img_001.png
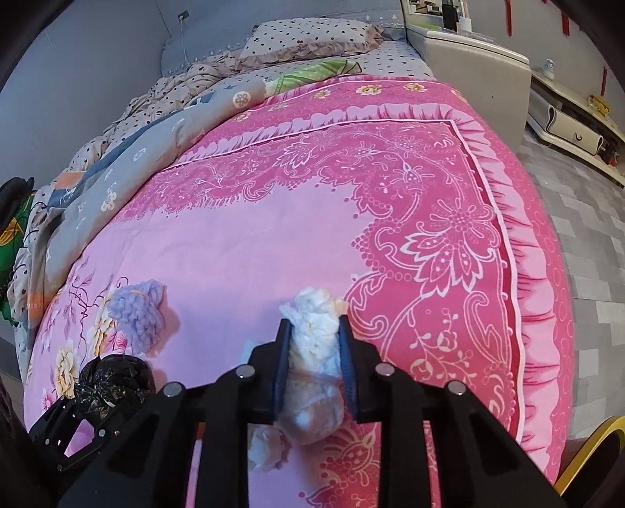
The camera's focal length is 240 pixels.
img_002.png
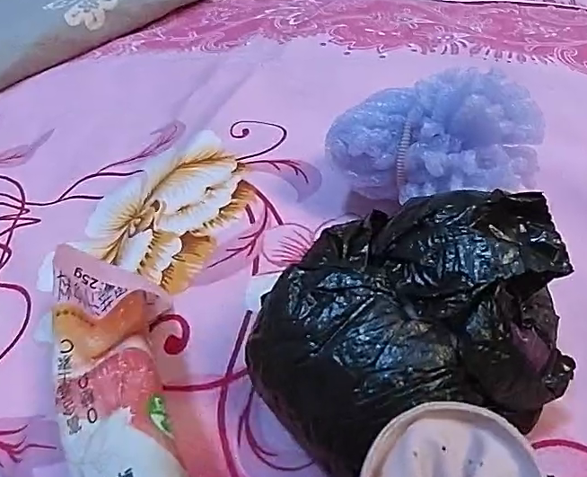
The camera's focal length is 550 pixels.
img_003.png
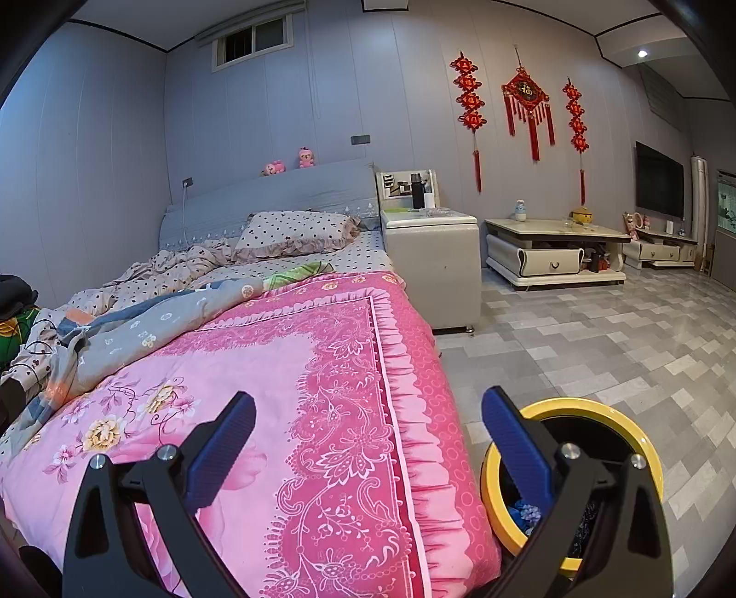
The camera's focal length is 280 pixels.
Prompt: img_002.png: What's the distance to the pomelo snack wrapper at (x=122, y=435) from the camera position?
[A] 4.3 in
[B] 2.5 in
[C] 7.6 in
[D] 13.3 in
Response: [A] 4.3 in

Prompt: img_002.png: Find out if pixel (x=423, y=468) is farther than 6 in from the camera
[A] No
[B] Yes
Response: [A] No

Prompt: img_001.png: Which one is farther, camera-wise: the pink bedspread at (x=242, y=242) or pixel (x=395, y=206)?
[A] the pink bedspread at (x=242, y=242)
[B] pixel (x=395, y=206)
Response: [A] the pink bedspread at (x=242, y=242)

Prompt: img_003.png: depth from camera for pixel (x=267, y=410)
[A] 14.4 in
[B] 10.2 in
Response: [A] 14.4 in

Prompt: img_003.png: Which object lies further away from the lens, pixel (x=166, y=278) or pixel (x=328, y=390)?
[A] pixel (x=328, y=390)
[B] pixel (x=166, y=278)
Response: [B] pixel (x=166, y=278)

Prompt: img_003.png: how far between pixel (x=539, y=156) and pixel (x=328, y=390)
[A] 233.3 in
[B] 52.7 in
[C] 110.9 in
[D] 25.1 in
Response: [C] 110.9 in

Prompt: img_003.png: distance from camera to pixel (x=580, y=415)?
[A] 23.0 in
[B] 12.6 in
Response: [B] 12.6 in

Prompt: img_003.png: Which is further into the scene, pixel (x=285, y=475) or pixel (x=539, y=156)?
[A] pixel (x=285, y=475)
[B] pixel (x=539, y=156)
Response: [B] pixel (x=539, y=156)

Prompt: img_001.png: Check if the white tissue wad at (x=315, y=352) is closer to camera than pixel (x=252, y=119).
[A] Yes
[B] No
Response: [A] Yes

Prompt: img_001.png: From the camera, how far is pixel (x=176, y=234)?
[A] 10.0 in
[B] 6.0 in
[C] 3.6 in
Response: [A] 10.0 in

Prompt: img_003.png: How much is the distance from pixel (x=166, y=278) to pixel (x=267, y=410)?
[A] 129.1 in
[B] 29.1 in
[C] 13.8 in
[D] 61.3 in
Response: [D] 61.3 in

